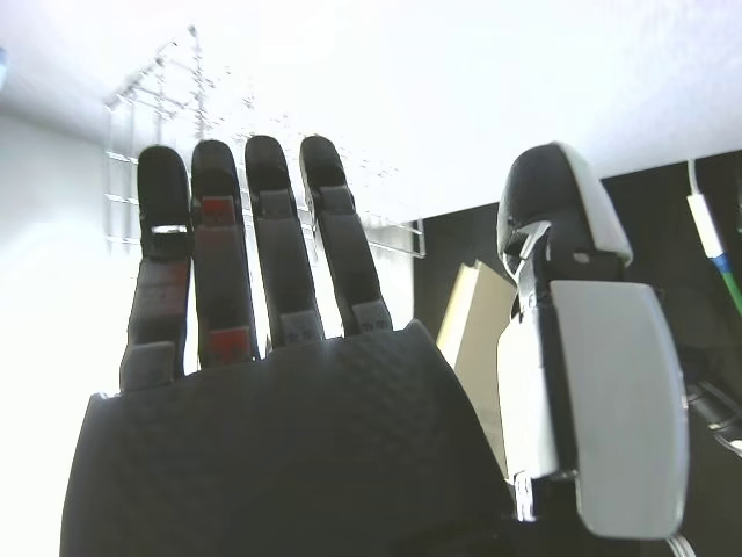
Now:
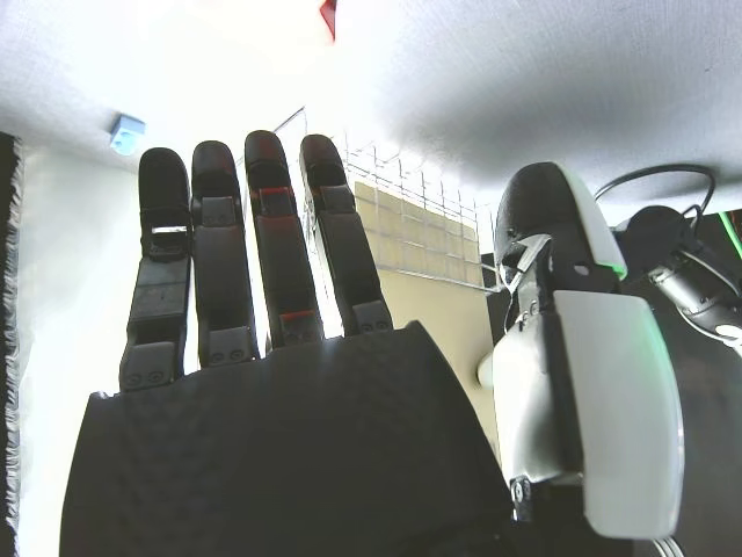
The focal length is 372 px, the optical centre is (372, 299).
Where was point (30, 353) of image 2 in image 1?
out of view
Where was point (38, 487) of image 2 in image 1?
out of view
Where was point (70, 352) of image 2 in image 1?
out of view
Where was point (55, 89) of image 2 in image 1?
out of view
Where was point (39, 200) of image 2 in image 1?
out of view
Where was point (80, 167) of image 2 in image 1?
out of view
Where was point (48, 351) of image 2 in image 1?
out of view
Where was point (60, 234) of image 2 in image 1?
out of view
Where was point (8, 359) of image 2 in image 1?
out of view
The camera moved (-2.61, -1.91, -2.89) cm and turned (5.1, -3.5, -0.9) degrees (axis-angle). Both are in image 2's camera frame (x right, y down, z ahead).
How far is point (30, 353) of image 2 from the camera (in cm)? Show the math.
In image 1: out of view, so can't triangulate
Estimated depth ≈ 22.0 cm
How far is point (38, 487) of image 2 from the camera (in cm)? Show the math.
In image 1: out of view, so can't triangulate
Estimated depth ≈ 21.8 cm
